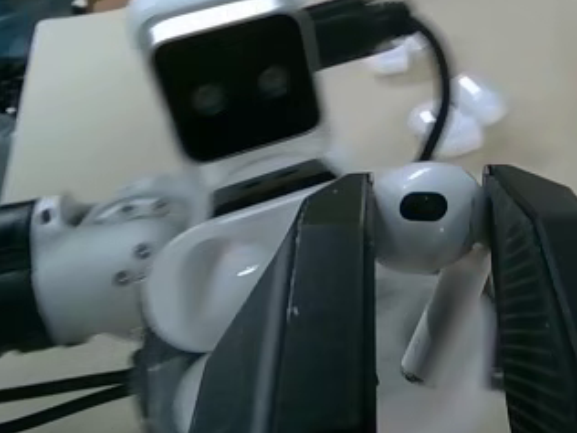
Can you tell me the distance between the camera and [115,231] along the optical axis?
278mm

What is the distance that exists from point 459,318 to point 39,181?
1.415 ft

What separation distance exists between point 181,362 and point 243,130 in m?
0.073

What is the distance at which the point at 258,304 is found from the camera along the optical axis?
2.81 inches

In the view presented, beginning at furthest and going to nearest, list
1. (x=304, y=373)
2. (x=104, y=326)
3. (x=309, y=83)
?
(x=104, y=326) → (x=309, y=83) → (x=304, y=373)

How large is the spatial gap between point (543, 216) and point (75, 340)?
0.243m

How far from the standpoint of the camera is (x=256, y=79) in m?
0.204

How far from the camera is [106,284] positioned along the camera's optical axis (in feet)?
0.904

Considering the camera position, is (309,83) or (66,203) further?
(66,203)

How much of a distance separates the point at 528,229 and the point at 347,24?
14.8cm

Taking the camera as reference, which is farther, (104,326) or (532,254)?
(104,326)

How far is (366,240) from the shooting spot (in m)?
0.077

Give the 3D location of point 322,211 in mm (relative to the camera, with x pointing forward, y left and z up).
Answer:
(83, -4, 1)

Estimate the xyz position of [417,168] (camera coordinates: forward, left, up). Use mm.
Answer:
(99, -18, 7)

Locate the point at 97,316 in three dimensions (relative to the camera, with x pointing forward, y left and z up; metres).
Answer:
(0.280, 0.068, -0.036)

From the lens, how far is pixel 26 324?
0.280 meters

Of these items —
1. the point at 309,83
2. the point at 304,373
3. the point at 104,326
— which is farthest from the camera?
the point at 104,326

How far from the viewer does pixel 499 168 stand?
0.305 feet

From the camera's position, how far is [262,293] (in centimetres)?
7.3

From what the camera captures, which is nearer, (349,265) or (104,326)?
(349,265)

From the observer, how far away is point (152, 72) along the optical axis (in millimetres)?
198
